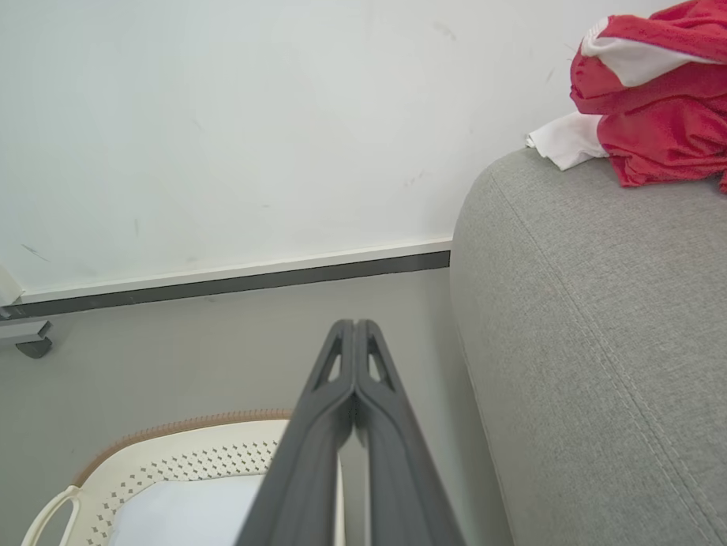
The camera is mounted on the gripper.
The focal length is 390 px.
real distance the point at 436,257 to the point at 445,449 (inches) = 16
camera-nearest of the point at 483,104 and the point at 210,219 = point at 483,104
the point at 41,288 depth value (inches) = 34
camera range to the point at 445,449 (inches) = 20
proximity winner the point at 436,257 vs the point at 329,43 = point at 329,43
the point at 149,126 depth (inches) = 26
